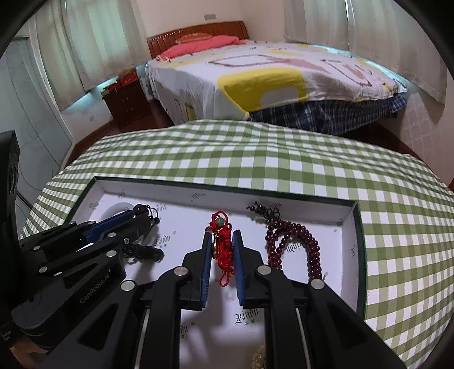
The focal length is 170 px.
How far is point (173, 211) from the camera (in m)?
0.187
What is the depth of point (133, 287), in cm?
6.1
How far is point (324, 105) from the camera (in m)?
0.375
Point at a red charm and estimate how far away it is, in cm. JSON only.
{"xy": [223, 253], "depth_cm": 11.1}
